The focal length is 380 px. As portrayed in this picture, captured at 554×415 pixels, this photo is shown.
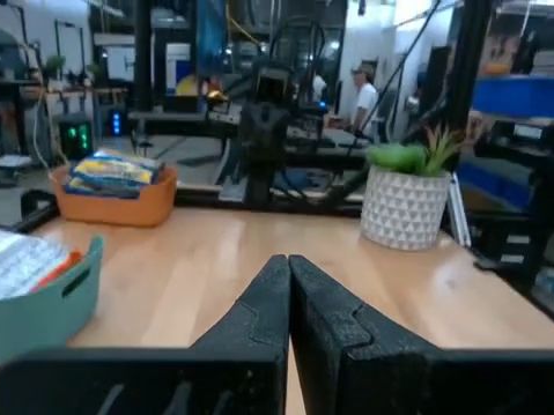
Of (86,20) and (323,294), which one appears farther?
(86,20)

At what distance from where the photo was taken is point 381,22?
177.20 inches

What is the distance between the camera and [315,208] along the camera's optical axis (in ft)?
2.498

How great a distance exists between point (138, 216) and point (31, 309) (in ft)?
1.114

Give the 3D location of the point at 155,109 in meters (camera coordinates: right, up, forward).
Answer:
(-0.378, 0.305, 1.144)

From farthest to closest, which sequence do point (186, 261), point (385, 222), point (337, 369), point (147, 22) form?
1. point (147, 22)
2. point (385, 222)
3. point (186, 261)
4. point (337, 369)

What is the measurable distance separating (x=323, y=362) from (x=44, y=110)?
4.979 meters

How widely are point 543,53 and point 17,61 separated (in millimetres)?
4780

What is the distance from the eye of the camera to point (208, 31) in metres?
1.177

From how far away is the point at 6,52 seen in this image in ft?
12.195

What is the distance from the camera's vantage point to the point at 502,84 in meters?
2.463

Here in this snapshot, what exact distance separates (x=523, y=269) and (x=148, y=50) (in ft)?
3.639

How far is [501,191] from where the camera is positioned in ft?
9.043

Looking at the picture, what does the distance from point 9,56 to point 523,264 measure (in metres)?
4.750

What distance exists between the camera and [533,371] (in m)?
0.036

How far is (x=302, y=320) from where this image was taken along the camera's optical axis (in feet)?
0.273

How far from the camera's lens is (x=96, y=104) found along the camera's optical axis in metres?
4.945

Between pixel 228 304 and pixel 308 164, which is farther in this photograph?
pixel 308 164

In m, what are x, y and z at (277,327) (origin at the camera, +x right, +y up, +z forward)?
(0.000, -0.021, 0.065)

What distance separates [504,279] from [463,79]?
14.24 inches

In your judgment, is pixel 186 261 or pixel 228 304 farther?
pixel 186 261

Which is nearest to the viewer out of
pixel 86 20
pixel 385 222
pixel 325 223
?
pixel 385 222

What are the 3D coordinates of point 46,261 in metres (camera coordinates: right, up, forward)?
(-0.231, -0.055, 0.359)
